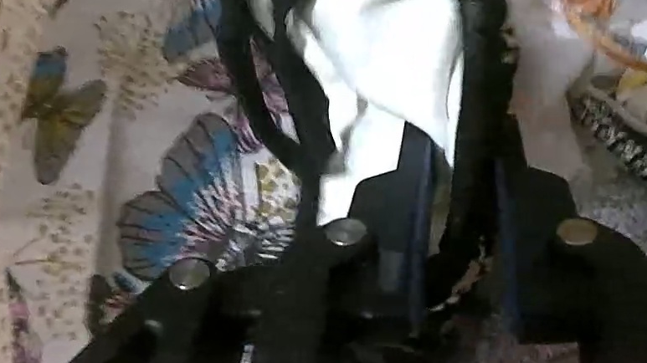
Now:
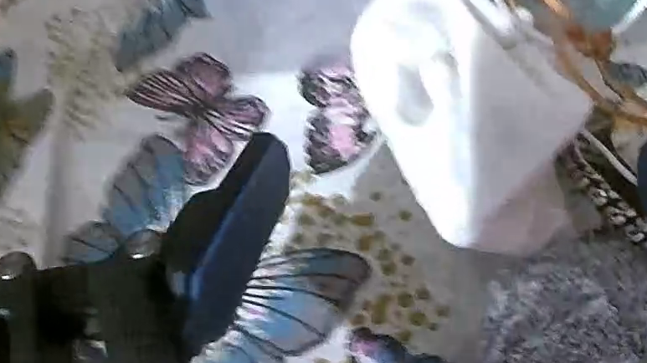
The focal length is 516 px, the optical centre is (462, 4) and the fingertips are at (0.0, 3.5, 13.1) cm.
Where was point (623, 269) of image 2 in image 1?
[637, 203]
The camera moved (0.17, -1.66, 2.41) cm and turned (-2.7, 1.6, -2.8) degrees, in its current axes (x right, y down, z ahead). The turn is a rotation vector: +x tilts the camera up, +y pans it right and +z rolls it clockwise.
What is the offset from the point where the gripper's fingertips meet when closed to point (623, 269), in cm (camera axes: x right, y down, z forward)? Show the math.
In image 1: (637, 203)
Lens distortion: too large to triangulate
Depth by eye ≈ 12.5 cm
Right of the camera ≈ 4.5 cm
Down from the camera ≈ 7.4 cm
From the fingertips = (right, down, depth) - fingertips = (4.5, 7.4, 12.5) - (0.0, 3.5, 13.1) = (4.5, 3.9, -0.6) cm
Between the fingers? no
